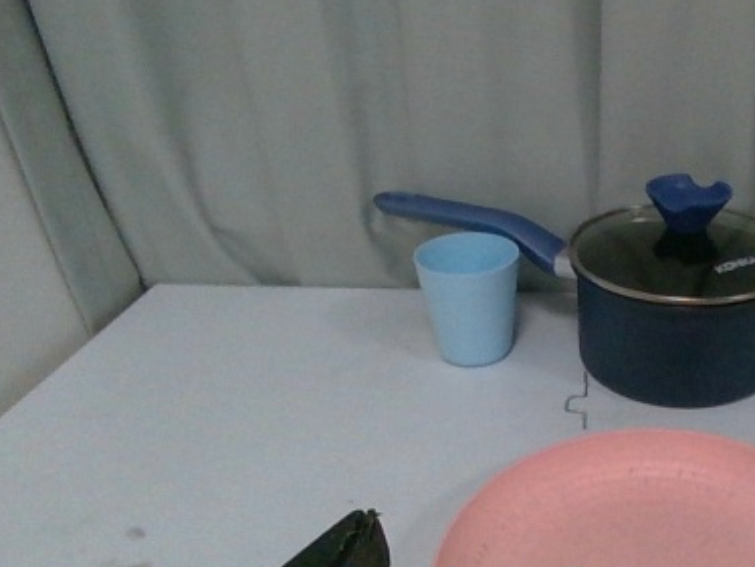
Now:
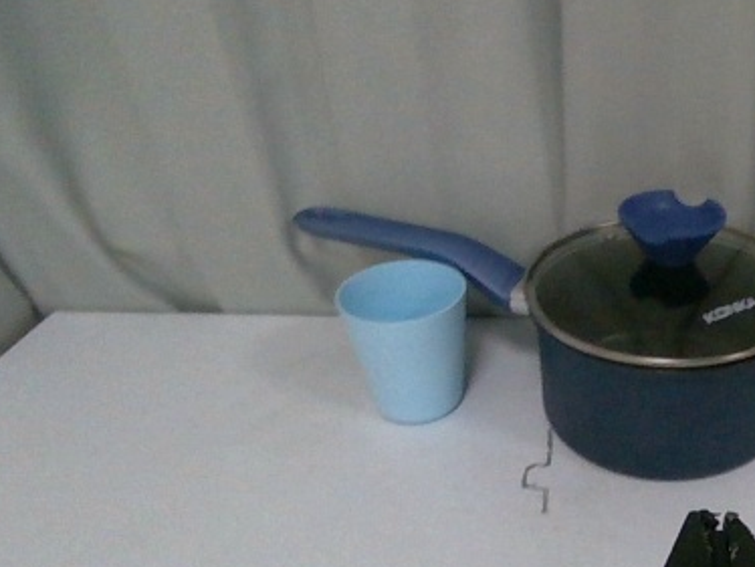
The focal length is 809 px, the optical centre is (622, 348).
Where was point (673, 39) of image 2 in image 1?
[689, 53]
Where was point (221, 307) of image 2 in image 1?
[299, 281]
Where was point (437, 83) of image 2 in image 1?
[498, 88]
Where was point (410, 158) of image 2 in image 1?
[473, 149]
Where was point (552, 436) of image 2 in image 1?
[587, 377]
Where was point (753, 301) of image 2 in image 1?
[754, 259]
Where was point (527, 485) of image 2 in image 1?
[569, 410]
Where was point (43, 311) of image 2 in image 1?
[147, 283]
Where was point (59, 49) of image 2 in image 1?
[194, 58]
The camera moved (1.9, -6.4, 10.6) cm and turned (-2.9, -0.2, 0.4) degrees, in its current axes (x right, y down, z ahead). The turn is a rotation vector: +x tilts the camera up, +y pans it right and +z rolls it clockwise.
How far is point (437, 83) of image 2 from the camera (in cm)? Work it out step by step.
Match in image 1: (498, 88)
Lens distortion: small
Corrected for the turn = (498, 88) rotated by (2.9, 0.2, -0.4) degrees = (497, 43)
Parallax in x = 497 - 437 = 60 px
Pixels from centre = 497 - 622 = -125 px
Depth = (focal length * move right - pixels from centre * move ahead) / parallax = (809 * 1.9 - (-125) * 10.6) / 60 = (1537.1 - (-1325)) / 60 = 2862.1 / 60 = 47.7 cm
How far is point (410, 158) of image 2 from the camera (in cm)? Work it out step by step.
Match in image 1: (473, 149)
Lens distortion: small
Corrected for the turn = (473, 149) rotated by (2.9, 0.2, -0.4) degrees = (472, 106)
Parallax in x = 472 - 410 = 62 px
Pixels from centre = 472 - 622 = -150 px
Depth = (focal length * move right - pixels from centre * move ahead) / parallax = (809 * 1.9 - (-150) * 10.6) / 62 = (1537.1 - (-1590)) / 62 = 3127.1 / 62 = 50.4 cm
